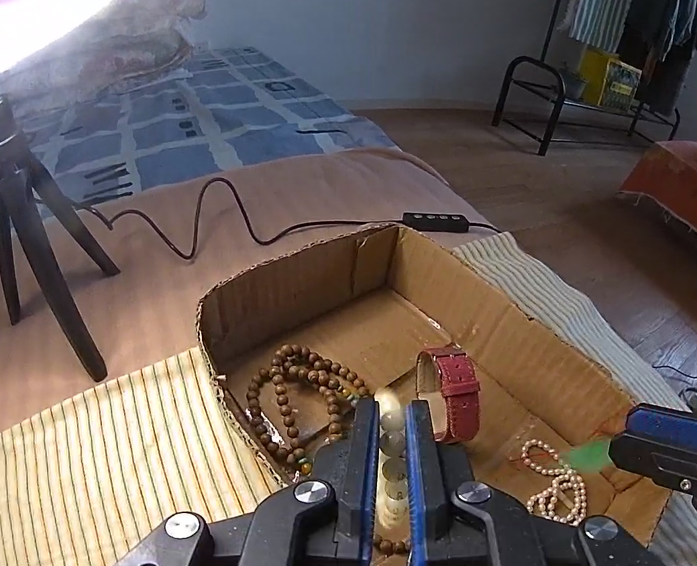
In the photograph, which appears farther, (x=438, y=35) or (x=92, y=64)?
(x=438, y=35)

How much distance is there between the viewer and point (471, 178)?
1308mm

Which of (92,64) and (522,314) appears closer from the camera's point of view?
(522,314)

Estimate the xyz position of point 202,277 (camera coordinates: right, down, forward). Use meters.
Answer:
(-0.127, -0.006, 0.345)

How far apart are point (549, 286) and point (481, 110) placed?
6.280 feet

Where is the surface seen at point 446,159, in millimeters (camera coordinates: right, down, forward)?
(343, -447, 1410)

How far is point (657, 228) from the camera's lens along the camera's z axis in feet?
4.11

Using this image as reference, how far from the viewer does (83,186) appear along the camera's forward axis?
1.590 feet

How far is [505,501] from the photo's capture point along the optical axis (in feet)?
0.23

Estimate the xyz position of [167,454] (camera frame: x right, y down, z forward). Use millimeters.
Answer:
(-112, 101, 218)

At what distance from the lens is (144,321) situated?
303mm

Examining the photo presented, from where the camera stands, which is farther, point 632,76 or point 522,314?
point 632,76

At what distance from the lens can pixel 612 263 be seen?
1.02m

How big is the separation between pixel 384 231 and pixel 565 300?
19.2 cm

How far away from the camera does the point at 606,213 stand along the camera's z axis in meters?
1.25

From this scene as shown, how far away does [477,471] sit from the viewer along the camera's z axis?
0.729 feet

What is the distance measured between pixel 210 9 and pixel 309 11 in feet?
1.26

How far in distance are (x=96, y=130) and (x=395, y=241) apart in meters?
0.67

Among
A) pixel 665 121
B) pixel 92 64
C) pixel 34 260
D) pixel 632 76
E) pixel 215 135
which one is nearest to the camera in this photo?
pixel 34 260

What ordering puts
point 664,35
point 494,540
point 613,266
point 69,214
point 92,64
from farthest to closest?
1. point 664,35
2. point 613,266
3. point 92,64
4. point 69,214
5. point 494,540

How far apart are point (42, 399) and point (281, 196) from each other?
1.040ft

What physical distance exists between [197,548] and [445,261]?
0.25 m

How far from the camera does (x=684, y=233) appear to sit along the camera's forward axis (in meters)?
1.16
